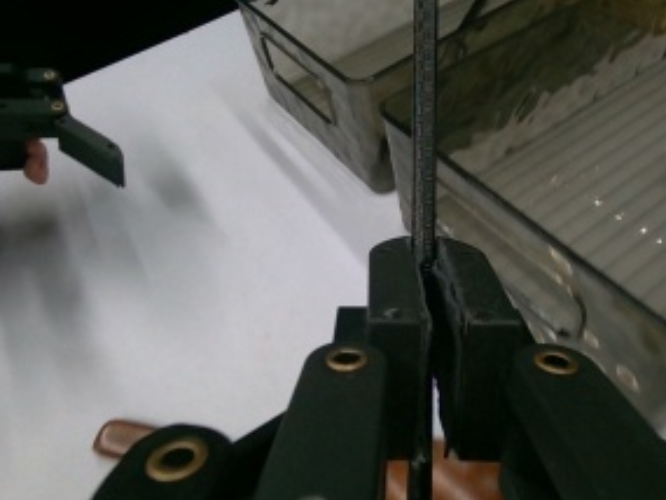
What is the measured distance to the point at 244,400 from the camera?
22.9 cm

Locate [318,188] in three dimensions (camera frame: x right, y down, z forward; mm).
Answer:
(-8, -38, 308)

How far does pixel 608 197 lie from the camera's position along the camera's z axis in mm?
253

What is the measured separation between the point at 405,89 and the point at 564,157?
0.111 meters

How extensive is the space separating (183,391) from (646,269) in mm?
220

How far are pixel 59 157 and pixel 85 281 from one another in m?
0.143

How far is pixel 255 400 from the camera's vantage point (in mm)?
228

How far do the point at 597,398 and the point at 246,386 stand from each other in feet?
0.633

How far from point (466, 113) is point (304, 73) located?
0.097m

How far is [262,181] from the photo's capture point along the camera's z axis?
0.325 metres

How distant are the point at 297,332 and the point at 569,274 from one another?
132 mm

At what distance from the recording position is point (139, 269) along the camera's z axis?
0.299 m

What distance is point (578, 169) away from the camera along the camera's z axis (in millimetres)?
270

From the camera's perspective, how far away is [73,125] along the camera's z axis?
0.269 metres

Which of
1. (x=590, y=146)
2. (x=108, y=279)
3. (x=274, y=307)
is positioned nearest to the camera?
(x=274, y=307)

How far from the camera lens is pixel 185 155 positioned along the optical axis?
1.189ft

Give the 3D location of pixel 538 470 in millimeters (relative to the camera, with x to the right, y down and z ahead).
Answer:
(25, 27, 61)

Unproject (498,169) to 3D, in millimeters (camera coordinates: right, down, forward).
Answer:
(95, -46, 284)

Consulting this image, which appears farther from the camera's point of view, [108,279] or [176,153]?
[176,153]

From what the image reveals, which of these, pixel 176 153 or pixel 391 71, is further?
pixel 176 153

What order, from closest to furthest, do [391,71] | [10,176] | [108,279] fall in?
1. [391,71]
2. [108,279]
3. [10,176]

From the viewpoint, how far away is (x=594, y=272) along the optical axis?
0.472 ft

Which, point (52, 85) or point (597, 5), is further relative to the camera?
point (52, 85)
